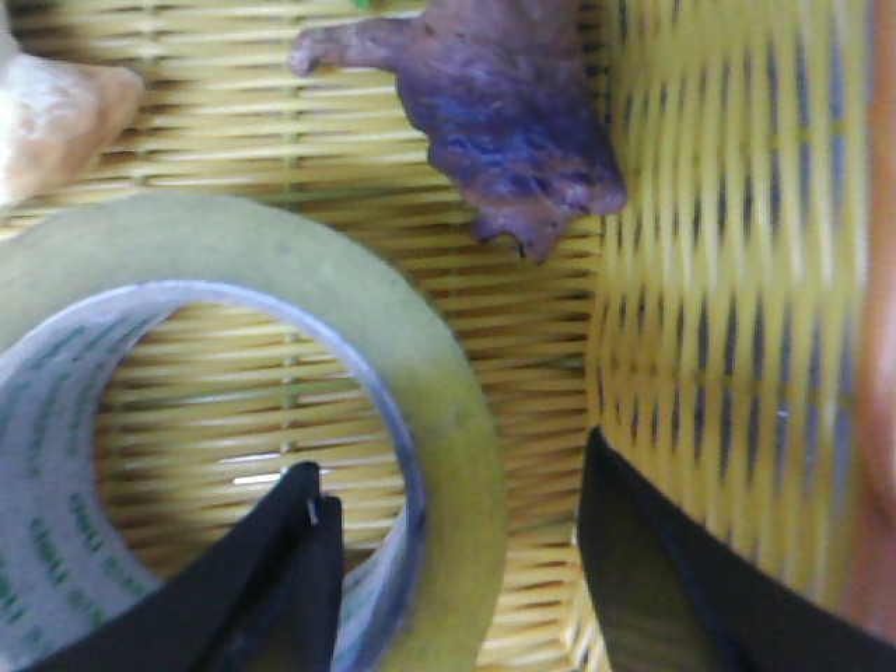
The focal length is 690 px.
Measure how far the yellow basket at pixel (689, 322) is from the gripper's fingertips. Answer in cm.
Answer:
6.1 cm
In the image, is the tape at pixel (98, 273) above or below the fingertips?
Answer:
above
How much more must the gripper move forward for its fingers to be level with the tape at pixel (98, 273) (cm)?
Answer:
1.0 cm
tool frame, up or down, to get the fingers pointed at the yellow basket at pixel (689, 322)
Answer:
up
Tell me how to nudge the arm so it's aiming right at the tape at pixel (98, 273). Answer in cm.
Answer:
left 5.9 cm and up 3.8 cm
